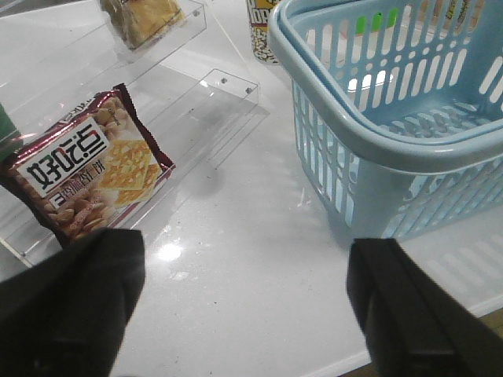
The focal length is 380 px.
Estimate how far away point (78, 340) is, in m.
0.070
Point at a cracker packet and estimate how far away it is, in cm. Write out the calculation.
Pixel: (97, 165)
Endpoints: (33, 211), (146, 130)
Apparent size = sqrt((146 - 33)^2 + (211 - 130)^2) = 139 px
Physical size: about 13.6 cm
Distance = focal length * physical size / apparent size = 380 * 13.6 / 139 = 37.2 cm
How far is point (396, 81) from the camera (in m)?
0.485
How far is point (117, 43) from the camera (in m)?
0.456
